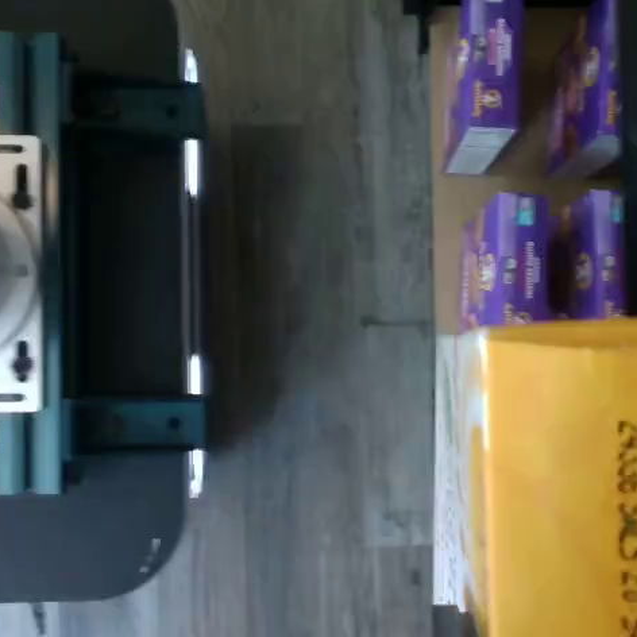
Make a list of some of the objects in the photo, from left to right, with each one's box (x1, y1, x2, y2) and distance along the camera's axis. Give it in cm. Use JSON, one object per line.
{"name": "purple box", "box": [460, 193, 555, 329], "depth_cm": 71.6}
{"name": "purple box", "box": [570, 190, 625, 320], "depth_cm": 73.0}

